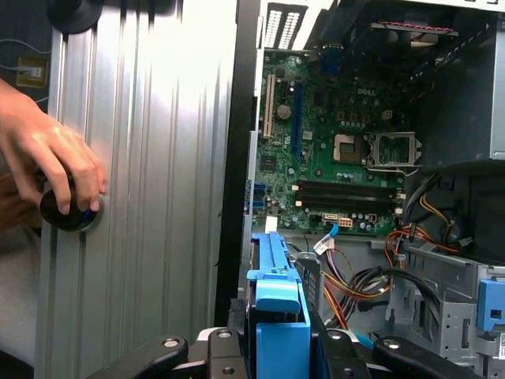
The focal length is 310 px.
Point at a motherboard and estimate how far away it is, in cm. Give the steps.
Pixel: (334, 148)
Opposite edges: (324, 230), (344, 78)
Span in pixels = √((344 - 324)² + (230 - 78)²) = 153 px
Physical span ≈ 21.8 cm
Distance from the camera = focal length · physical span / span in pixels = 310 · 21.8 / 153 = 44.2 cm
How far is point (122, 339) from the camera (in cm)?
44.1
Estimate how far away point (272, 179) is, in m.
0.436
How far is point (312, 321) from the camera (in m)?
0.130
